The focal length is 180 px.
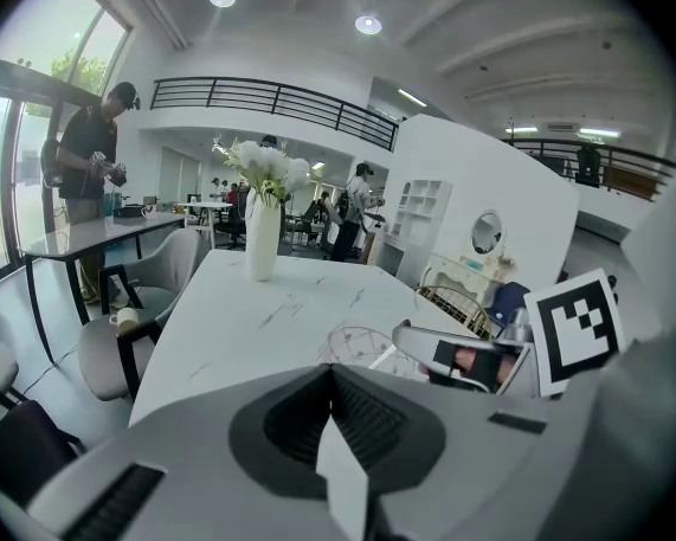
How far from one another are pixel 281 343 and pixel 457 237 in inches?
116.40

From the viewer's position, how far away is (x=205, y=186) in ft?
17.754

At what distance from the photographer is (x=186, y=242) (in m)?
0.520

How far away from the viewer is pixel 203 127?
2.702 meters

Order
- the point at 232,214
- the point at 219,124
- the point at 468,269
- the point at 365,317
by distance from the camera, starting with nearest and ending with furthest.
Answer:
the point at 365,317 → the point at 468,269 → the point at 232,214 → the point at 219,124

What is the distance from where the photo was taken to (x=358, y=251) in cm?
398.6

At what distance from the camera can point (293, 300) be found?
0.387 meters

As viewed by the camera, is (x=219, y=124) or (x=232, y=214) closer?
(x=232, y=214)

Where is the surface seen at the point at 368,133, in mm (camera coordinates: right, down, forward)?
(792, -3369, 3790)

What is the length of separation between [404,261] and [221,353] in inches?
112.92

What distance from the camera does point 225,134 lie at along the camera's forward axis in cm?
320.9

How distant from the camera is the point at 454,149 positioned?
7.950 feet

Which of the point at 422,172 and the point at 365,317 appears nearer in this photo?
the point at 365,317

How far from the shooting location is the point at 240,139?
358.7 cm

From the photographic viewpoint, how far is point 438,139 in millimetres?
2686

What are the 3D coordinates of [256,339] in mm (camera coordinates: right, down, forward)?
(-126, 106, 249)

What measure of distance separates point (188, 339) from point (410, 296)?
602 mm

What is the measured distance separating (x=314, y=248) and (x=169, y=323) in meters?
4.090

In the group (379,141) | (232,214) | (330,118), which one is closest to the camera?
(232,214)

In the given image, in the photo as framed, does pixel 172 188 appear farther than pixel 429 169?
Yes

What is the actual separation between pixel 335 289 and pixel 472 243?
2583 millimetres

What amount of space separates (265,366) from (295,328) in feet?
0.321

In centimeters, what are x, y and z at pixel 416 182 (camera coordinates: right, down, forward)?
(143.2, -159.7, 297.9)
